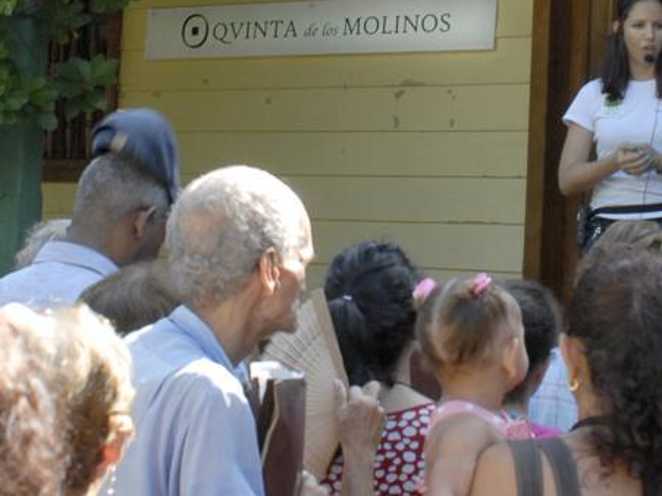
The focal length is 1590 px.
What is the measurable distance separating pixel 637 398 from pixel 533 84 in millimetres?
4355

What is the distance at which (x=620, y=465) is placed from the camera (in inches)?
97.6

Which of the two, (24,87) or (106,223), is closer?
(106,223)

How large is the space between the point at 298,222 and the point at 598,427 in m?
0.72

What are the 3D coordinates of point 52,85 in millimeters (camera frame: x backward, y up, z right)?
(-5937, 597, -1020)

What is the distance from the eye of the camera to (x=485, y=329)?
9.87 feet

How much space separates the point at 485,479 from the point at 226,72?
5.34 metres

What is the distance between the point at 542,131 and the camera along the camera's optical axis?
22.0 ft

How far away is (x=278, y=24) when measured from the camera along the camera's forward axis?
295 inches

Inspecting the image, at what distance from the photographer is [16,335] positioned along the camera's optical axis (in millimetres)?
1915

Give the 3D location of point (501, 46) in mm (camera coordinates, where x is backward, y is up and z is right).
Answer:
(-6835, 874, 735)

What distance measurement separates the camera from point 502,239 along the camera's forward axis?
22.5ft

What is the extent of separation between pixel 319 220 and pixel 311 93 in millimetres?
594

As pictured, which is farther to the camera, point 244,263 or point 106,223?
point 106,223

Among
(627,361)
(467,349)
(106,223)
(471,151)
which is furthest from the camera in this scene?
(471,151)

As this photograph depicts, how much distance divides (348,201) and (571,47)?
4.15 ft

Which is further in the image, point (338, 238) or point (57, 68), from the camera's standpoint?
point (338, 238)

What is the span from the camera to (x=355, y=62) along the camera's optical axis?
23.9 feet

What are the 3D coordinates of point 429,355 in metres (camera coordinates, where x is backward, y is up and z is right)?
(-3.07, -0.21, 0.19)

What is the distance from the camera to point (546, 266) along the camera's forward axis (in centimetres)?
679

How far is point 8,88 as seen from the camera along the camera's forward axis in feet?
19.1

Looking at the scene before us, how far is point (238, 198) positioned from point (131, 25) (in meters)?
5.24

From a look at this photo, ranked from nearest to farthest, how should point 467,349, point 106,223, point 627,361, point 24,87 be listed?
point 627,361
point 467,349
point 106,223
point 24,87
